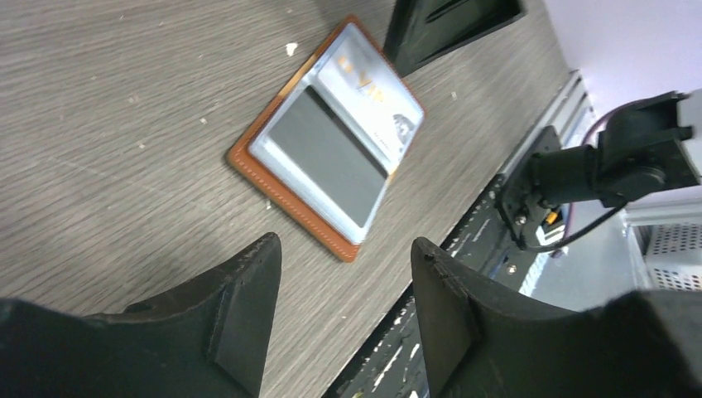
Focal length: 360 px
What depth does the camera see the surface at column 79, row 108 at?

158mm

What depth does the camera see the surface at column 119, row 274 at?

160mm

What depth does the camera see the surface at column 93, row 266 at?

154mm

What depth does the camera see the surface at column 600, row 226 at?

575mm

What depth does the camera see the surface at column 261, row 152 at?

198mm

